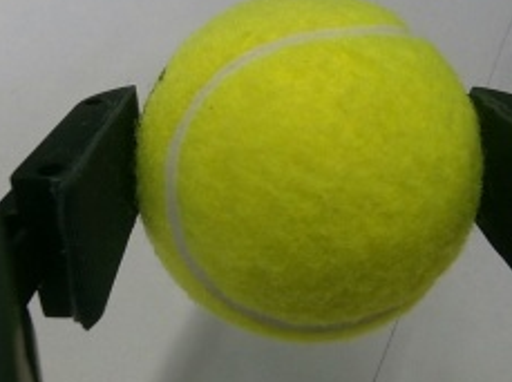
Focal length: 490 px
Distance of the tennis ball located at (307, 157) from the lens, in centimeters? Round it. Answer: Approx. 8 cm.
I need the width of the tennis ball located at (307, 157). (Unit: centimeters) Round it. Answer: Approx. 6 cm.
